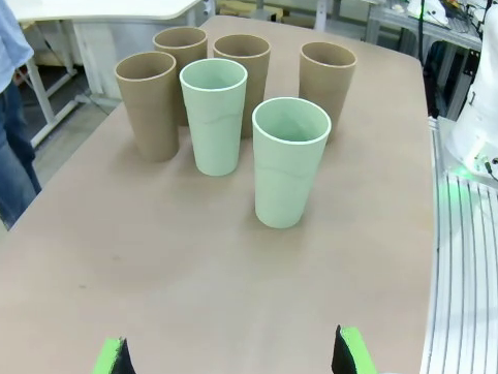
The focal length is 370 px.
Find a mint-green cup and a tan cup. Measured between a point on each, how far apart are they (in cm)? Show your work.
Mint-green cup: at (290, 126), depth: about 44.2 cm
Tan cup: at (328, 66), depth: about 47.0 cm
Difference across the image: about 12.3 cm
Depth difference = 47.0 - 44.2 = 2.8 cm
Distance = sqrt(difference across the image^2 + depth difference^2) = sqrt(12.3^2 + 2.8^2) = 12.6 cm
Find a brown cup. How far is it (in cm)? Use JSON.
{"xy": [157, 136], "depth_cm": 55.6}
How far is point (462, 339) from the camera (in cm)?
50.9
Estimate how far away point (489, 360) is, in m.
0.475
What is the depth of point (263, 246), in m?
0.488
